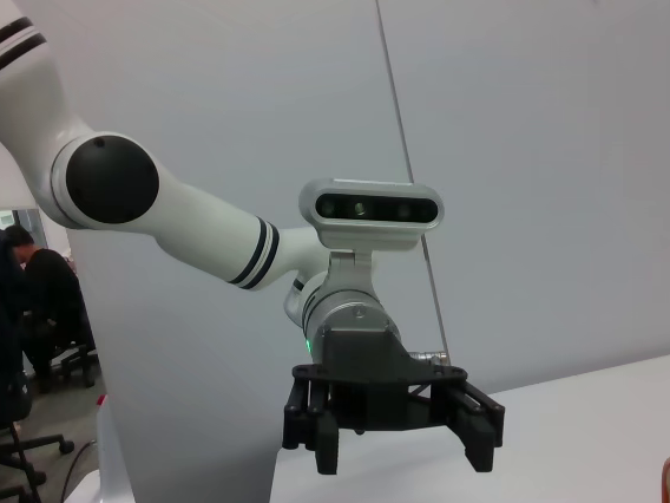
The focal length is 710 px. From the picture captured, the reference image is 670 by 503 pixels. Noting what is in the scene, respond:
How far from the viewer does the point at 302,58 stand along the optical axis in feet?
2.592

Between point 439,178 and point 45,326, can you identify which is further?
point 45,326

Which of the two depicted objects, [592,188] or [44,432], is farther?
[44,432]

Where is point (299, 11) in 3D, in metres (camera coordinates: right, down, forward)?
(-0.039, -0.263, 0.783)

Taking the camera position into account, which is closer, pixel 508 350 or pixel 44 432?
pixel 508 350

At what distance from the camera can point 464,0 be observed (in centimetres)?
79.3

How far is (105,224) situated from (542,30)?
560 mm

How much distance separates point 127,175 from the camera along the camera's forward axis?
1.494 feet

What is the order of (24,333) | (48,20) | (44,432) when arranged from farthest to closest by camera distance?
(24,333), (44,432), (48,20)

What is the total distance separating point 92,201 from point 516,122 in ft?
1.717

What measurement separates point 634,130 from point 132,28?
0.572 meters

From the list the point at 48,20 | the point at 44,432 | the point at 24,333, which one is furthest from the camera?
the point at 24,333

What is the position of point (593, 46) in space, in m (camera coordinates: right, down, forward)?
(0.295, -0.233, 0.808)

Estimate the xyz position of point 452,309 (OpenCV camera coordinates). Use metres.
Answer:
(0.138, 0.069, 0.833)

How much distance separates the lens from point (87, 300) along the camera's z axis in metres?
0.805

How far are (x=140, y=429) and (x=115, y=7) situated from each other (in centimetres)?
46.4

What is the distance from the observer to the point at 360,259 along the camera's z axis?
49.8cm

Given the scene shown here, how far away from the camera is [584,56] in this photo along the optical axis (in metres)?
0.809

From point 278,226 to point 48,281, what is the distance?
3525 mm

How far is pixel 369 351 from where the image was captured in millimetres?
424

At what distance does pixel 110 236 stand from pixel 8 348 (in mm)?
2717

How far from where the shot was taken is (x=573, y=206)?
2.717 feet

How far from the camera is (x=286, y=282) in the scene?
811mm
